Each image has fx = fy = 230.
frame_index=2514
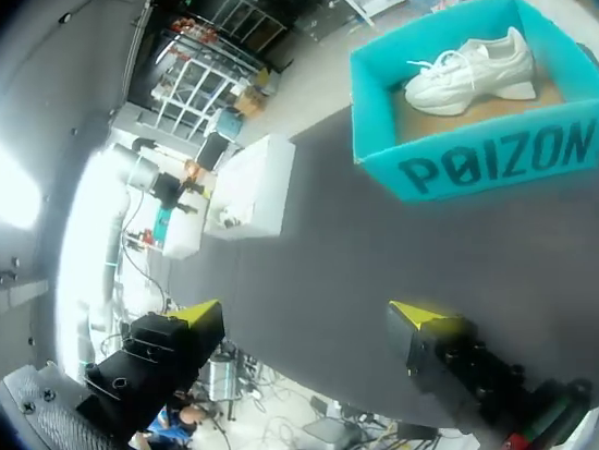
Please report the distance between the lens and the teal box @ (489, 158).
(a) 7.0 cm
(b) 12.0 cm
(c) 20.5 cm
c

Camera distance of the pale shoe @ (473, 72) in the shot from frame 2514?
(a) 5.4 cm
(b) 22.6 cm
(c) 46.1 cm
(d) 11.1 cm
b

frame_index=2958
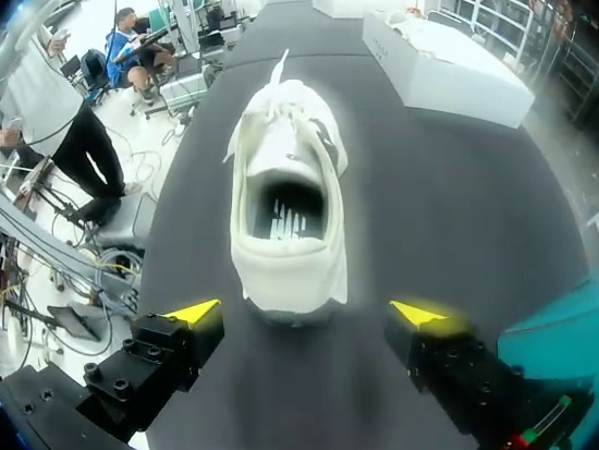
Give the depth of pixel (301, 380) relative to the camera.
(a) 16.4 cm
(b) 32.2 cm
a

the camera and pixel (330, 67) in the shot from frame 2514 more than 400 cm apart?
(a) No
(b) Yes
a

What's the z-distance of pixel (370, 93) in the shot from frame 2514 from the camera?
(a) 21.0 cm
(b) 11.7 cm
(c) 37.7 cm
c

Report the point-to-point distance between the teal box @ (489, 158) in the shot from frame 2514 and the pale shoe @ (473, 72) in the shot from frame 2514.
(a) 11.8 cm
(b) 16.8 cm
b

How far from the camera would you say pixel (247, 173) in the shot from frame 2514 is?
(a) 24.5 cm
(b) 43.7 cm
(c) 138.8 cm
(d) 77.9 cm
d

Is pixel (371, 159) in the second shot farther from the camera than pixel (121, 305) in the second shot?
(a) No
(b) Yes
a

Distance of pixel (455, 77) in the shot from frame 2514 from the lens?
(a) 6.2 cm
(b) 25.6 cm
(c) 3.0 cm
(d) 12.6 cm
b

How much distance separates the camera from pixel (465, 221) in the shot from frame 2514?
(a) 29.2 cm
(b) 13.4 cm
a

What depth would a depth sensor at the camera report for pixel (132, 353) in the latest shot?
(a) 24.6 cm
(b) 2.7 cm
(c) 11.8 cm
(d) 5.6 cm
d

